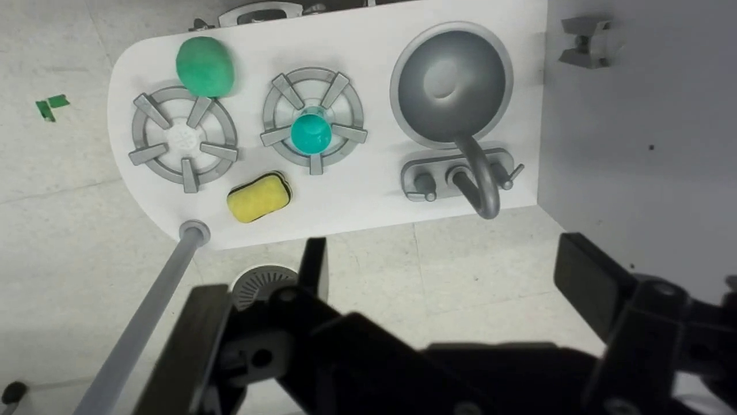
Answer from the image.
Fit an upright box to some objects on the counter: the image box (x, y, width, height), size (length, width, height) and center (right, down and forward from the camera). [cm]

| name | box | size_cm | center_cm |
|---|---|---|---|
| gray faucet | [446, 136, 78, 83] | [11.7, 7.1, 17.4] | [13.0, -4.1, 51.1] |
| gray stove burner | [261, 67, 106, 108] | [13.0, 13.0, 2.2] | [-7.0, -11.5, 55.0] |
| gray stove burner | [129, 86, 109, 107] | [13.5, 12.6, 2.4] | [-23.8, -9.1, 55.1] |
| yellow sponge | [227, 172, 65, 51] | [7.9, 4.3, 5.4] | [-14.5, -2.0, 57.2] |

